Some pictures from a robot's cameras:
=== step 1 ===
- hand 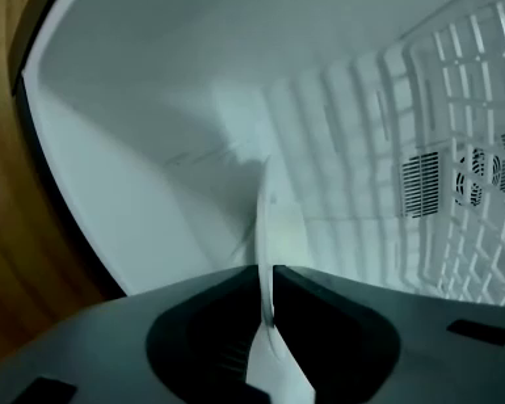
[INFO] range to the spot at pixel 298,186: 0.245 m
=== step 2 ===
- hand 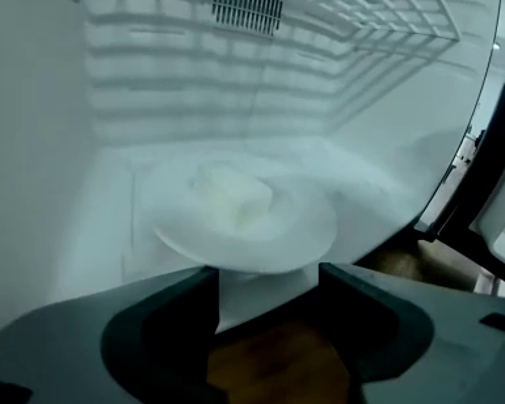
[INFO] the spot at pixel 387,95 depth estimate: 0.213 m
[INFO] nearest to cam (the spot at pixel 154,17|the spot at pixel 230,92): The spot at pixel 154,17
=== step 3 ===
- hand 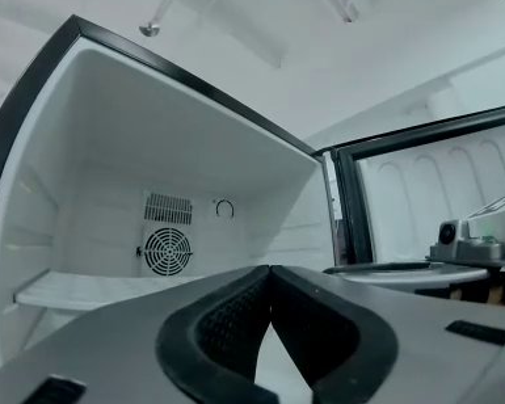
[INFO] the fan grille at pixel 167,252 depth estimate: 0.338 m
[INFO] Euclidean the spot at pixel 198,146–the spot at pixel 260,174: 0.135 m
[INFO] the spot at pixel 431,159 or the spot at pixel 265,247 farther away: The spot at pixel 265,247
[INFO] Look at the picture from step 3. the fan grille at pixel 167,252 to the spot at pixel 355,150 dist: 0.378 m
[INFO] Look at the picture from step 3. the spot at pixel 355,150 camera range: 0.318 m
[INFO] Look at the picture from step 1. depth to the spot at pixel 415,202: 0.210 m
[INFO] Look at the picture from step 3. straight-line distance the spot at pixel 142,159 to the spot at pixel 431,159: 0.492 m
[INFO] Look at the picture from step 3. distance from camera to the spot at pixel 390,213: 0.299 m
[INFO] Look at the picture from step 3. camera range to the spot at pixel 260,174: 0.371 m
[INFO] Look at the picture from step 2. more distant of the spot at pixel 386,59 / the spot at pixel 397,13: The spot at pixel 386,59
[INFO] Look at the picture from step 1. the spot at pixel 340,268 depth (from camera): 0.294 m
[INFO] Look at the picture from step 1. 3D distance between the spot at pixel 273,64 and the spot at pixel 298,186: 0.147 m
